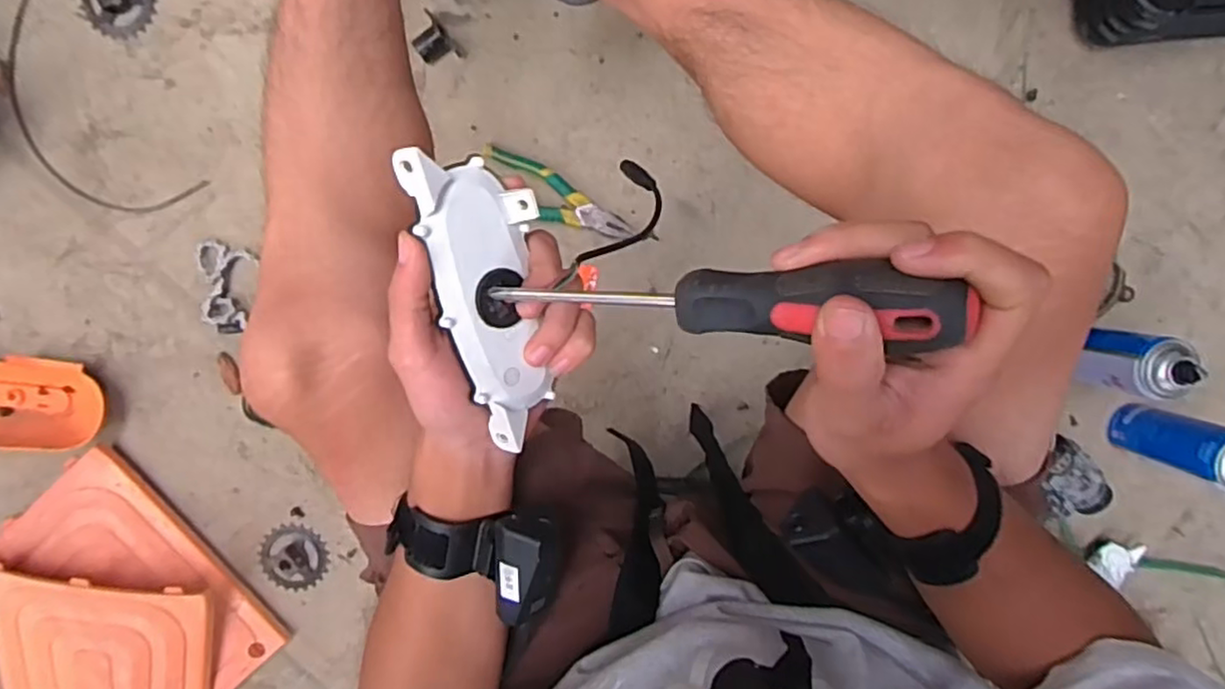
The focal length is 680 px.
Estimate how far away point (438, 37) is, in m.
0.749
